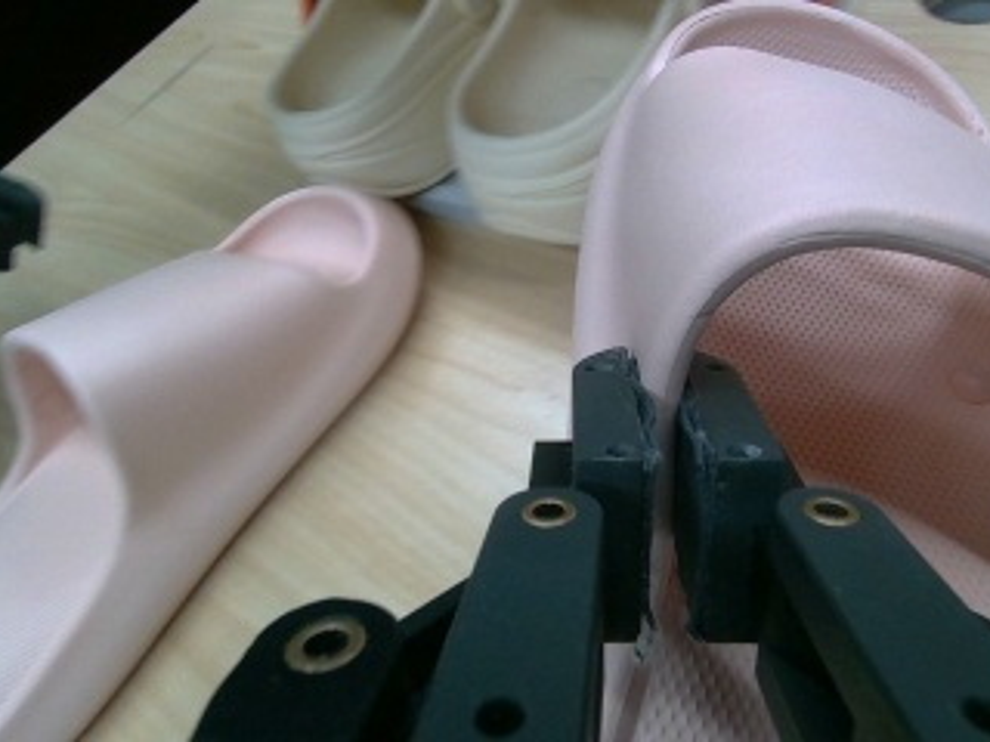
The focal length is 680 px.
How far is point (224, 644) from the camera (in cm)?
22.8
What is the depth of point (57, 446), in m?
0.258
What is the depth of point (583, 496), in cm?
7.4
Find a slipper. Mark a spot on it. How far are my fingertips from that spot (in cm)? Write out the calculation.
Where the fingertips would meet: pixel (648, 409), depth ≈ 11.2 cm
Slipper: pixel (180, 381), depth ≈ 21.0 cm
Ahead = object depth - fingertip depth = 21.0 - 11.2 = 9.8 cm
Right of the fingertips ≈ -13.9 cm
Down from the fingertips ≈ -0.3 cm
Distance = √(ahead² + right² + down²) = √(9.8² + (-13.9)² + (-0.3)²) = 17.0 cm
